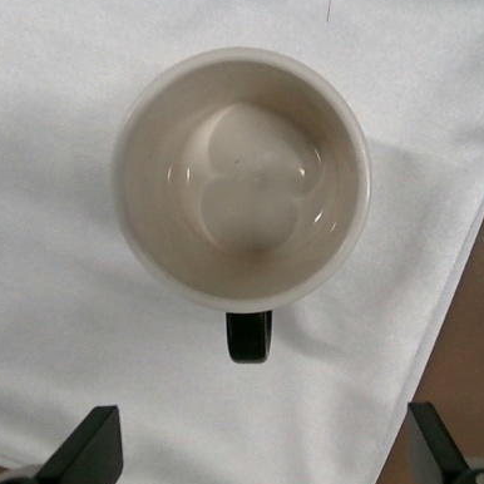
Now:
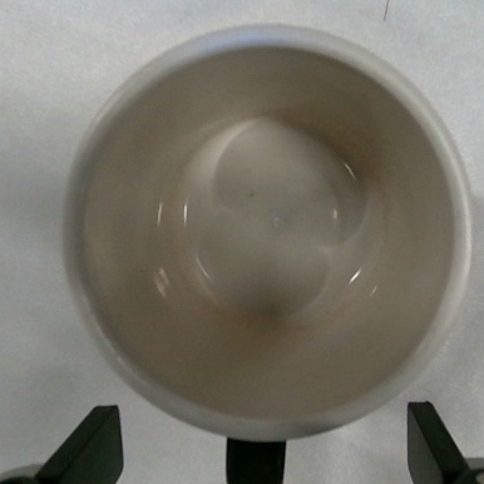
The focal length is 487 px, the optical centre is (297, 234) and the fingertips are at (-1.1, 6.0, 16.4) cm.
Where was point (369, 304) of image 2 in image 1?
[328, 237]
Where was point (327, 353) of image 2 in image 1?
[297, 270]
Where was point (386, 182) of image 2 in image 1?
[334, 146]
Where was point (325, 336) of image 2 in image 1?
[298, 260]
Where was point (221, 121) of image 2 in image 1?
[209, 108]
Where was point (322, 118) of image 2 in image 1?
[283, 103]
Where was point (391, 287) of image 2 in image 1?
[342, 221]
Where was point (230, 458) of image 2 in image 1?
[229, 329]
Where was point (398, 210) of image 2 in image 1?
[344, 165]
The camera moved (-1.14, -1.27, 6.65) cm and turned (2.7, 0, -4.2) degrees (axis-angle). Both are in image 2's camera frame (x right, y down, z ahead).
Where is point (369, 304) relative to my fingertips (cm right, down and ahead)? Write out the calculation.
In image 1: (328, 237)
Lens distortion: small
Corrected for the turn = (328, 237) rotated by (-2.7, 0, 4.2) degrees = (327, 262)
Shift in x = 327 - 369 = -42 px
Pixels from centre = 327 - 297 = 30 px
Depth = (focal length * move right - pixels from centre * move ahead) / shift = (487 * (-1.14) - 30 * 6.65) / (-42) = (-555.18 - 199.5) / (-42) = -754.68 / (-42) = 18.0 cm
Right of the camera = (x - centre x) * depth / focal length = (369 - 297) * 18.0 / 487 = 2.7 cm
Down from the camera = (y - centre y) * depth / focal length = (304 - 234) * 18.0 / 487 = 2.6 cm
Offset = (right, down, depth) - fingertips = (2.7, 2.6, 18.0) - (-1.1, 6.0, 16.4) = (3.8, -3.4, 1.6) cm
Between the fingers? no
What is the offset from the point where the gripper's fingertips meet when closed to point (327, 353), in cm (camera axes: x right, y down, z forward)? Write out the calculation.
In image 1: (297, 270)
Lens distortion: small
Corrected for the turn = (297, 270) rotated by (-2.7, 0, 4.2) degrees = (294, 293)
Shift in y = 293 - 353 = -60 px
Pixels from centre = 293 - 234 = 59 px
Depth = (focal length * move down - pixels from centre * move ahead) / shift = (487 * (-1.27) - 59 * 6.65) / (-60) = (-618.49 - 392.35) / (-60) = -1010.84 / (-60) = 16.8 cm
Right of the camera = (x - centre x) * depth / focal length = (327 - 297) * 16.8 / 487 = 1.0 cm
Down from the camera = (y - centre y) * depth / focal length = (353 - 234) * 16.8 / 487 = 4.1 cm
Offset = (right, down, depth) - fingertips = (1.0, 4.1, 16.8) - (-1.1, 6.0, 16.4) = (2.1, -1.9, 0.4) cm
Between the fingers? maybe
